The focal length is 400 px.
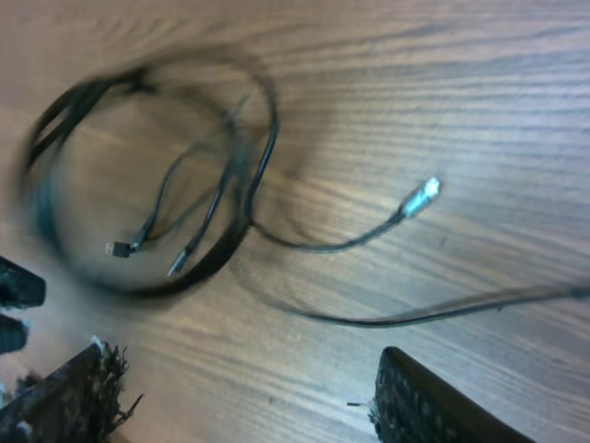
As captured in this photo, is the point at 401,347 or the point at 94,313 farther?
the point at 94,313

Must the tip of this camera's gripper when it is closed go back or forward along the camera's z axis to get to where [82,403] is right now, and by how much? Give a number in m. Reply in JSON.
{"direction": "back", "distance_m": 0.026}

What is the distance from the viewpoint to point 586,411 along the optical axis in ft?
0.842

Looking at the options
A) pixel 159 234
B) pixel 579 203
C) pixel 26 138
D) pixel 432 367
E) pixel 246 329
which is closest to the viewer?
pixel 579 203

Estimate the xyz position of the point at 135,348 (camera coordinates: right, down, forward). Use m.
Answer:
(-0.179, 0.143, 0.432)

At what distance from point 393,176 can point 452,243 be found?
6.1 centimetres

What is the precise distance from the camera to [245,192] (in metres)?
0.354

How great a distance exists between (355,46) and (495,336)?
0.225 metres

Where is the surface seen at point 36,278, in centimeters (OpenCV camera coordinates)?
(-10.9, 2.4, 15.7)

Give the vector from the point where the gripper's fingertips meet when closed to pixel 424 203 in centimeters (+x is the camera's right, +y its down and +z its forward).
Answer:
(10.0, -4.7, 19.4)

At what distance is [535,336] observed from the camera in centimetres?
26.5

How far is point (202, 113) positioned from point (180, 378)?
0.883 ft

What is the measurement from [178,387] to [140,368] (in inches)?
2.27

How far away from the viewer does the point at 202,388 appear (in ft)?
1.287

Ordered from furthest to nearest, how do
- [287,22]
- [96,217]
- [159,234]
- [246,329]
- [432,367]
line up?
[96,217]
[159,234]
[246,329]
[287,22]
[432,367]

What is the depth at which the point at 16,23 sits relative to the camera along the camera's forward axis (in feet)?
1.641

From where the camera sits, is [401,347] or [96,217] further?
[96,217]

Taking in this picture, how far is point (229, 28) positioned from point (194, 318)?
27.5cm

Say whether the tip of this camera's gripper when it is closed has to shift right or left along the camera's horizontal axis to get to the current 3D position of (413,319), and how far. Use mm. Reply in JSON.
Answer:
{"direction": "right", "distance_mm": 95}

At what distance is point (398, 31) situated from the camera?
0.288 metres

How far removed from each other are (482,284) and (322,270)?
11.3cm

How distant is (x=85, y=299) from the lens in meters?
0.469

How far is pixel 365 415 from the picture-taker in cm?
31.8

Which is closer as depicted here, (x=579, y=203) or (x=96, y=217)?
(x=579, y=203)

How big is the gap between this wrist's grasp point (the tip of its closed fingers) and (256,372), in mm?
288

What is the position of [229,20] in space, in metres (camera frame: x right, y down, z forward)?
(-0.059, -0.179, 0.350)

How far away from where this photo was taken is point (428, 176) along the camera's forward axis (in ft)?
0.940
